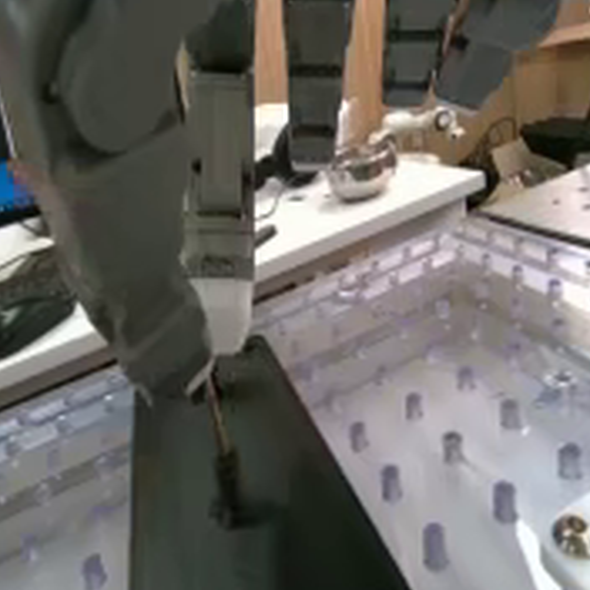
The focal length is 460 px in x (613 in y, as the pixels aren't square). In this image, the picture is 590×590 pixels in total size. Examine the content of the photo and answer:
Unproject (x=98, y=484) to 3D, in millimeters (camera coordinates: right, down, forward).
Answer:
(-83, 60, 195)

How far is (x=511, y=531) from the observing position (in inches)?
5.13

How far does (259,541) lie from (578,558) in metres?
0.083

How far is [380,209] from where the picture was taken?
0.660 m

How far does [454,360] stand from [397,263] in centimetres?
10.9

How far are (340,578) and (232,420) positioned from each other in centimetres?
8.0

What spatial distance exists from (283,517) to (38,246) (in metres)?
1.052

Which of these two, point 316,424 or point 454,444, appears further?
point 316,424

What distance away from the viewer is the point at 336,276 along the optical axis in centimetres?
31.1

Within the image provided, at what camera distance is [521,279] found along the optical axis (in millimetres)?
248

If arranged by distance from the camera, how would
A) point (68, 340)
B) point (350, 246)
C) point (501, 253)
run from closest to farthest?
point (501, 253) < point (68, 340) < point (350, 246)

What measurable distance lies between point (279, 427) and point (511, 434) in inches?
3.27

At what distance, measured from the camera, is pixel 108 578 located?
0.504ft

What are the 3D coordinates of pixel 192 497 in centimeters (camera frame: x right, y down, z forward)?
(-3.5, 5.2, 15.9)

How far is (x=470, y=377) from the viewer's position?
191 millimetres

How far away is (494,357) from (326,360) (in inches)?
3.04

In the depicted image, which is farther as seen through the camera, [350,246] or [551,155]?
[551,155]

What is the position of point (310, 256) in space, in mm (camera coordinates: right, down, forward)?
(20, -39, 617)

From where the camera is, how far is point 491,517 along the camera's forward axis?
13.6 cm

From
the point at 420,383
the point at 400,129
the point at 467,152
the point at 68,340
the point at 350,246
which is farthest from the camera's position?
the point at 467,152

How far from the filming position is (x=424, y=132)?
2.702m

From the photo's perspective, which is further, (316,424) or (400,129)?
(400,129)

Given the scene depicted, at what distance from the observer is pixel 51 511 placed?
18.9 cm
